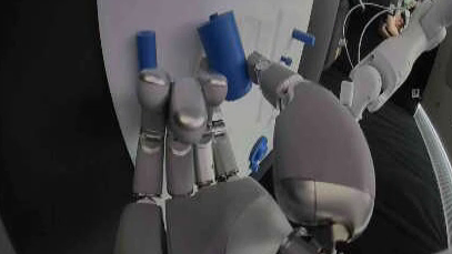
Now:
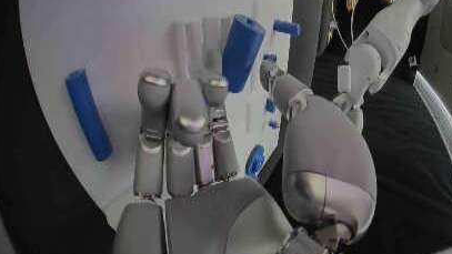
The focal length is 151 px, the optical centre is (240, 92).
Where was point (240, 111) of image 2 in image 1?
[255, 100]
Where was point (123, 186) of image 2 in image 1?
hidden
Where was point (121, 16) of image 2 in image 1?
out of view
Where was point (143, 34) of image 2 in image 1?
[198, 17]
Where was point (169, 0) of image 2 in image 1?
out of view
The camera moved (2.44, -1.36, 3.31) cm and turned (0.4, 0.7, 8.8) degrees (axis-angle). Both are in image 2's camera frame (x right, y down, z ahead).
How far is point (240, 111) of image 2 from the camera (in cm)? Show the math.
Match in image 1: (255, 100)
Lens distortion: small
Corrected for the turn = (255, 100) rotated by (-0.4, -0.7, -8.8) degrees = (254, 99)
Shift in x = 254 - 240 = 14 px
Pixels from centre = 254 - 240 = 14 px
Depth = (focal length * move right - pixels from centre * move ahead) / shift = (151 * 2.44 - 14 * 3.31) / 14 = (368.44 - 46.34) / 14 = 322.1 / 14 = 23.0 cm
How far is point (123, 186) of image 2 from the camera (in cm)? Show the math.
Match in image 1: hidden, so can't triangulate
Depth ~ 10.4 cm
